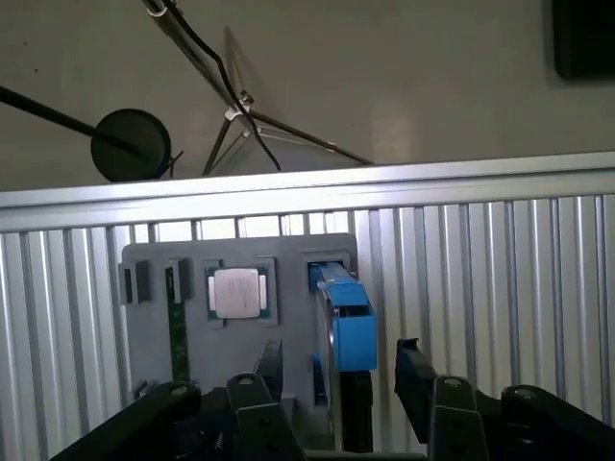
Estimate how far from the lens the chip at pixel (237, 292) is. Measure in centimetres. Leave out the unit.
31.8

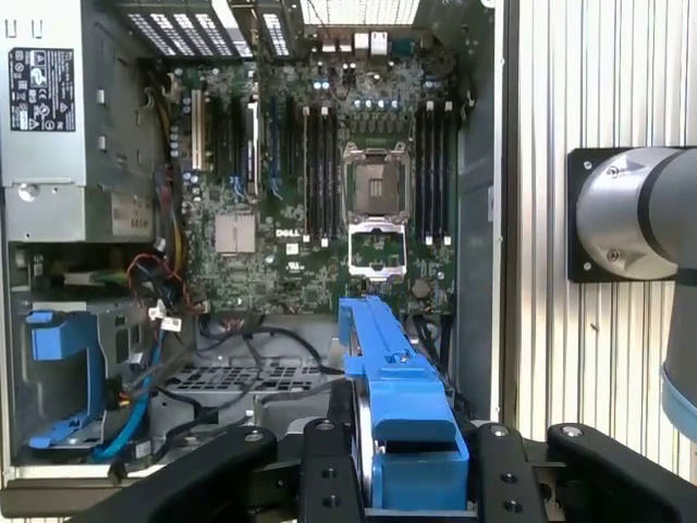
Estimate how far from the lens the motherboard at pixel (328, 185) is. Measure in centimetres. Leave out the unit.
48.7

